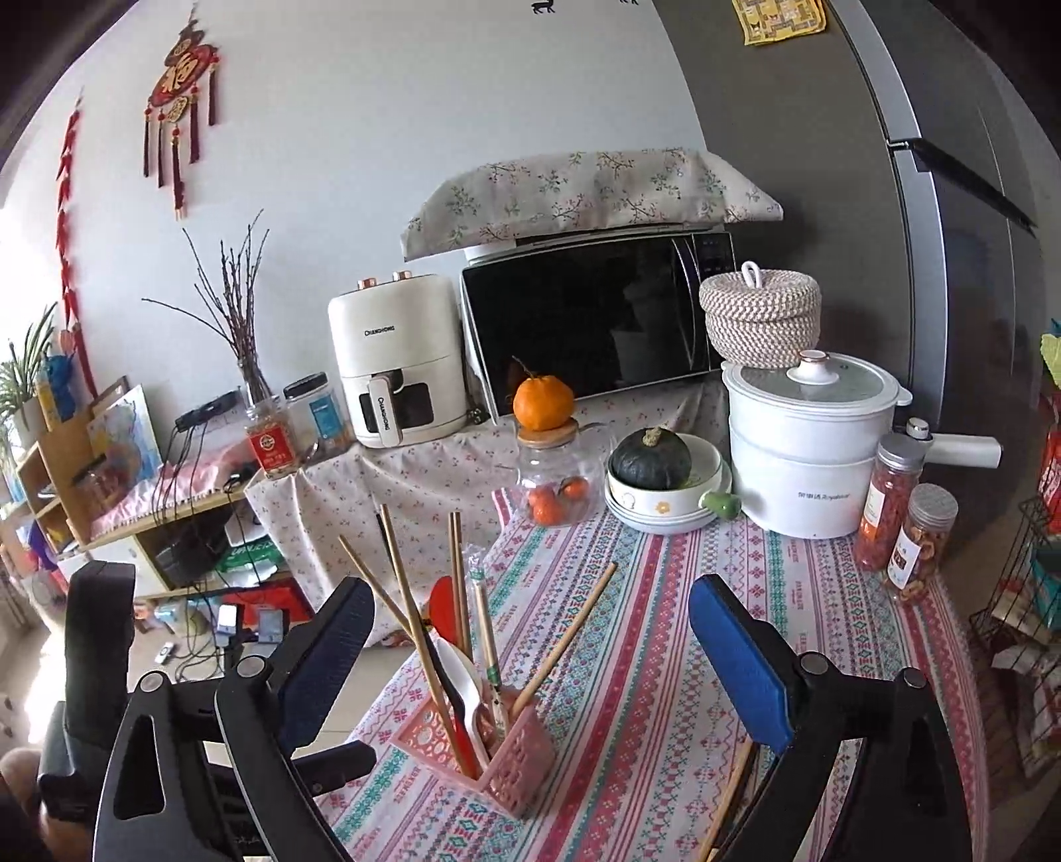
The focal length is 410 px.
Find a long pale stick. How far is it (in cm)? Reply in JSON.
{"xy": [536, 680], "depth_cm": 21.5}
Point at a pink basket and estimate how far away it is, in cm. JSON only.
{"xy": [521, 764], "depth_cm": 21.8}
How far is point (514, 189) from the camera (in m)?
0.471
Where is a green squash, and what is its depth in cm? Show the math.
Location: (654, 459)
Opposite edges: (609, 459), (691, 459)
Span in pixels = 691 - 609 = 82 px
Real span ~ 10.2 cm
Distance = focal length * real span / span in pixels = 410 * 10.2 / 82 = 51.0 cm
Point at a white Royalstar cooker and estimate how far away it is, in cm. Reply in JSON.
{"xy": [808, 426], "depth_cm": 33.4}
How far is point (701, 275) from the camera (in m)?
0.553
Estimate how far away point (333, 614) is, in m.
0.089
